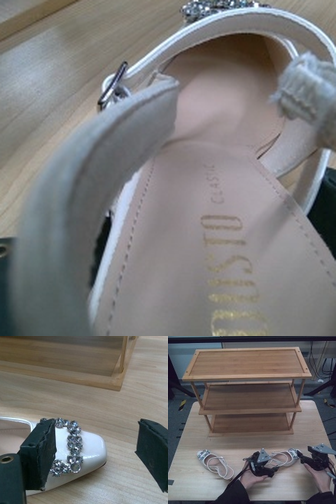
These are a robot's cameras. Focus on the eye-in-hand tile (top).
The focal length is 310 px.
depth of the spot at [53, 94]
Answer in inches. That's 6.7 inches.
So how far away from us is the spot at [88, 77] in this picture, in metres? About 0.182 metres from the camera.
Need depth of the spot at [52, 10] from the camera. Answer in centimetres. It's about 22.0 centimetres away.
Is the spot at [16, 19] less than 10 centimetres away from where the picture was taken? No.
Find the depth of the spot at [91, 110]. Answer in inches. That's 6.5 inches.
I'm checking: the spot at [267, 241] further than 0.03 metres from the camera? Yes.
